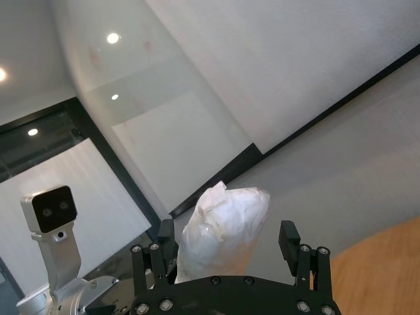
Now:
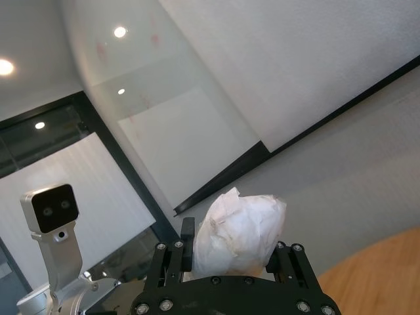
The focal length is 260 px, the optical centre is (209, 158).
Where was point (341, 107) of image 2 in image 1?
[328, 109]
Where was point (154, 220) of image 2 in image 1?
[149, 225]
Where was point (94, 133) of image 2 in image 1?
[88, 139]
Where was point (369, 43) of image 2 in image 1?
[351, 48]
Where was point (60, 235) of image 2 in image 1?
[59, 235]
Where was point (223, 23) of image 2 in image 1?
[214, 29]
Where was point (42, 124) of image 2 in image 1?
[35, 130]
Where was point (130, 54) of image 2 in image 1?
[123, 60]
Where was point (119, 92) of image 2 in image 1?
[112, 98]
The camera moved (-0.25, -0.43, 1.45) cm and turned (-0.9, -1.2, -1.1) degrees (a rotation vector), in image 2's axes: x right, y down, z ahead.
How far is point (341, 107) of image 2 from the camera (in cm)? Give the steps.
Match in image 1: (328, 109)
Lens distortion: small
Corrected for the turn = (328, 109) rotated by (0.9, 1.2, 1.1) degrees = (336, 107)
Shift in x = 336 − 341 = -5 px, too small to triangulate
Depth ≈ 46.5 cm
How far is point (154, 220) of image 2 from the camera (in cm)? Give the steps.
Match in image 1: (149, 225)
Lens distortion: small
Corrected for the turn = (149, 225) rotated by (0.9, 1.2, 1.1) degrees = (154, 219)
Shift in y = 219 − 220 = -1 px, too small to triangulate
Depth ≈ 232.6 cm
